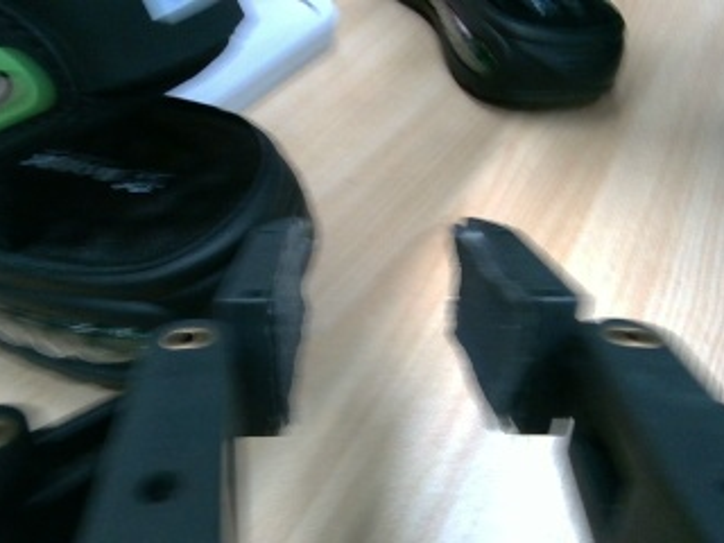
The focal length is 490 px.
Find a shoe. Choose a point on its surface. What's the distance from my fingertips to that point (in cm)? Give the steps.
Where the fingertips would meet: at (370, 250), depth ≈ 10.8 cm
Shoe: at (532, 50), depth ≈ 19.3 cm
Forward = object depth - fingertip depth = 19.3 - 10.8 = 8.5 cm
Right of the fingertips ≈ 6.8 cm
Down from the fingertips ≈ -8.3 cm
Distance = sqrt(forward^2 + right^2 + down^2) = sqrt(8.5^2 + 6.8^2 + (-8.3)^2) = 13.7 cm
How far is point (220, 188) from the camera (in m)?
0.097
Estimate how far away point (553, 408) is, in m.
0.078
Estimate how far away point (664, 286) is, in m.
0.162
